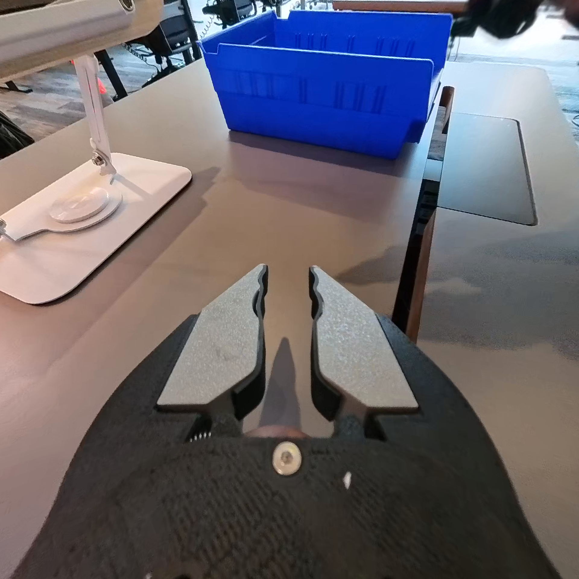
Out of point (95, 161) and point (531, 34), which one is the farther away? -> Point (531, 34)
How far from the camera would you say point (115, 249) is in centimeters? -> 24.6cm
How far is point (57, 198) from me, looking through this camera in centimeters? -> 28.2cm
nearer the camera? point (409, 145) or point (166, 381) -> Point (166, 381)
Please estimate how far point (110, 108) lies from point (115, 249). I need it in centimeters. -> 40.4cm
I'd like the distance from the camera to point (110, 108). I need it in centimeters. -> 46.0cm
